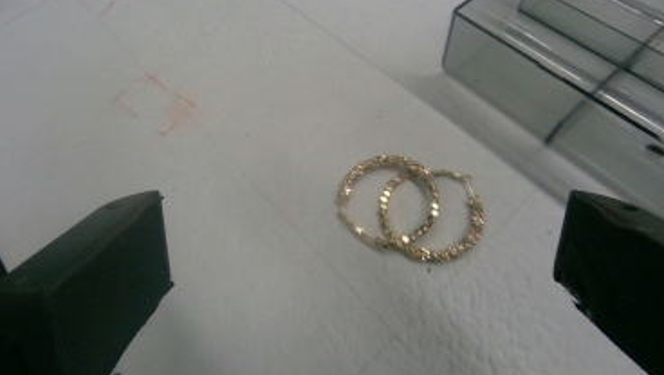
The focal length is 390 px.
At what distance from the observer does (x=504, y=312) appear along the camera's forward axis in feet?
0.50

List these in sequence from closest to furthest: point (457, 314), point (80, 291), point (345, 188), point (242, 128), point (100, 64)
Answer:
point (80, 291) → point (457, 314) → point (345, 188) → point (242, 128) → point (100, 64)

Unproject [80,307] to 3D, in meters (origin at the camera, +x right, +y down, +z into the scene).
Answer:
(-0.039, 0.019, 0.060)

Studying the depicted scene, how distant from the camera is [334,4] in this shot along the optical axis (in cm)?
23.6

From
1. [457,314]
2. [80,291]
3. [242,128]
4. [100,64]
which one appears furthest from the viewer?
[100,64]

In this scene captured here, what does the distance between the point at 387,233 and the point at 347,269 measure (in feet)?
0.07

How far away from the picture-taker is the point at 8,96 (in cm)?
22.2

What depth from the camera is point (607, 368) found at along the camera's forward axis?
0.466ft

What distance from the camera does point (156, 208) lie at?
0.269ft

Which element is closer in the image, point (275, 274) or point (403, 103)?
point (275, 274)

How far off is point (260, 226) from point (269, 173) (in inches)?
1.04

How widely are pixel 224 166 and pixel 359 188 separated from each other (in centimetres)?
6.7

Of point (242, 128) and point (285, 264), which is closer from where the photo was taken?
point (285, 264)

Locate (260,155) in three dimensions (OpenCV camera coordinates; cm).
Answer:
(-3.5, -1.6, 19.2)

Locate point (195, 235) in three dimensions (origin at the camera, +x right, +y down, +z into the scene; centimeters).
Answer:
(-6.2, 2.2, 17.6)

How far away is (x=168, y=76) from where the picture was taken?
0.22 metres

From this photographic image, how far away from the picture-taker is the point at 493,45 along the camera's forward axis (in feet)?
0.52

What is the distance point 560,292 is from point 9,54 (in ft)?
1.07

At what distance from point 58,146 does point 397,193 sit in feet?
0.59

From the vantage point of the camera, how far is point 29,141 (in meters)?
0.21

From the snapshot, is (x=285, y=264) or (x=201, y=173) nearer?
(x=285, y=264)

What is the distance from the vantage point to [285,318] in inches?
6.20

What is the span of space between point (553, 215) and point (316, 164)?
10.5 centimetres
